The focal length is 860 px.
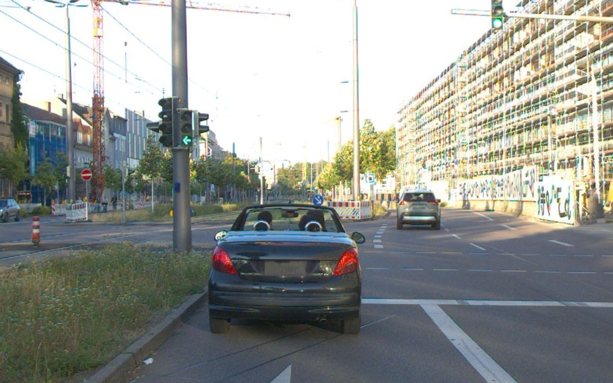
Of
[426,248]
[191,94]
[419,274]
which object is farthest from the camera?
[426,248]

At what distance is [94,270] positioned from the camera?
13.0m

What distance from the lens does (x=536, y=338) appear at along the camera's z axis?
9.16 metres

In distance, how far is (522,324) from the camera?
33.5 feet

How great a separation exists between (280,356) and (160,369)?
121 cm

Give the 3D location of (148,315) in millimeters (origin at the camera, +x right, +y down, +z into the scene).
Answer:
(-1676, 1264, 9227)

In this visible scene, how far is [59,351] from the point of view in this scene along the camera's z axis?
6954 mm

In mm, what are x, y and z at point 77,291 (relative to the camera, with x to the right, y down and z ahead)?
(-2741, 1149, 10438)

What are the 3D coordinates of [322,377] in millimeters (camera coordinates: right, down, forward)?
(135, 1469, 7154)

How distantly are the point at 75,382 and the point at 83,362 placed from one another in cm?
54

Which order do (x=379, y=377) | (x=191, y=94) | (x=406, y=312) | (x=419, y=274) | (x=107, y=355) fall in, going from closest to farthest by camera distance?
(x=379, y=377)
(x=107, y=355)
(x=406, y=312)
(x=419, y=274)
(x=191, y=94)

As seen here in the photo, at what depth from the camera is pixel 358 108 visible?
48.4 m

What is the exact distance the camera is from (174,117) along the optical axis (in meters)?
19.8

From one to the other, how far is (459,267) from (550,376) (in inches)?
422

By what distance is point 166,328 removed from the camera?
353 inches

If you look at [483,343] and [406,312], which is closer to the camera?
[483,343]

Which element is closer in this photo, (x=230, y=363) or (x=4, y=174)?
(x=230, y=363)

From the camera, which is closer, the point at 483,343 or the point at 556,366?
the point at 556,366

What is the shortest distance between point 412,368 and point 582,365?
1558mm

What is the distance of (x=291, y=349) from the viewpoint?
8330 millimetres

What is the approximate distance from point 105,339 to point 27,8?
14.6m

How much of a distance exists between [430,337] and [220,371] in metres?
2.84

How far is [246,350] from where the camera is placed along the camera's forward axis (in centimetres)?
839
